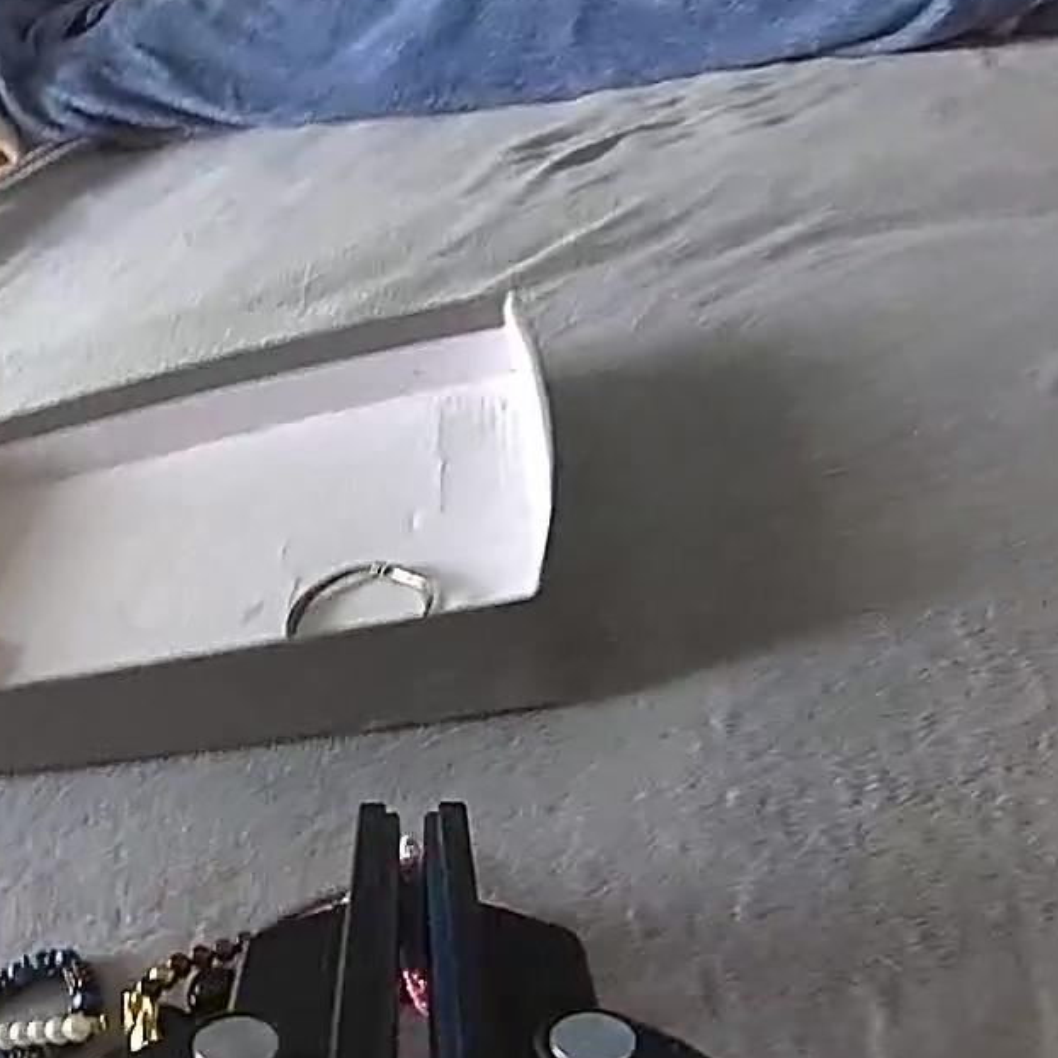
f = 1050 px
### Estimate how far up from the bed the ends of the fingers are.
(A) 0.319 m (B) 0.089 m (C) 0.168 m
(B) 0.089 m

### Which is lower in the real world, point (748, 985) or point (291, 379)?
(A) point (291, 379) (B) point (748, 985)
(B) point (748, 985)

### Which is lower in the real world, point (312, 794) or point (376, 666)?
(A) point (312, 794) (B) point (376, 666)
(A) point (312, 794)

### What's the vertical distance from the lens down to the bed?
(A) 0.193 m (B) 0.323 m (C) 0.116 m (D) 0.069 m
(A) 0.193 m

